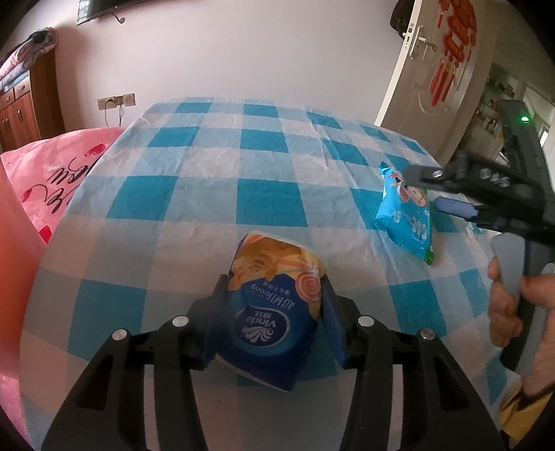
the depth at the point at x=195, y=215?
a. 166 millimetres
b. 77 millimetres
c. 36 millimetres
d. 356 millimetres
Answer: a
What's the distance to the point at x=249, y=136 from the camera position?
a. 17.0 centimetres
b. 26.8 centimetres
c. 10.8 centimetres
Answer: b
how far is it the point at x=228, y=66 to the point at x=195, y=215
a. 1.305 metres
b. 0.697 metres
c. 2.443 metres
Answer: a
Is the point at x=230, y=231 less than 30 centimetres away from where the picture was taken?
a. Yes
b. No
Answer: a
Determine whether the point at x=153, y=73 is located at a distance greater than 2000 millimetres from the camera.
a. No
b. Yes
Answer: a
